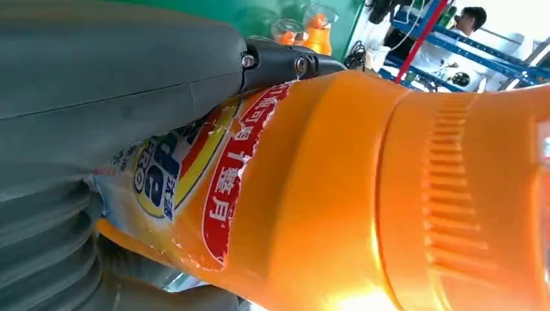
Compute the depth of the surface at (311,41) in camera coordinates. (in centimeters) Leave out the unit. 51.4
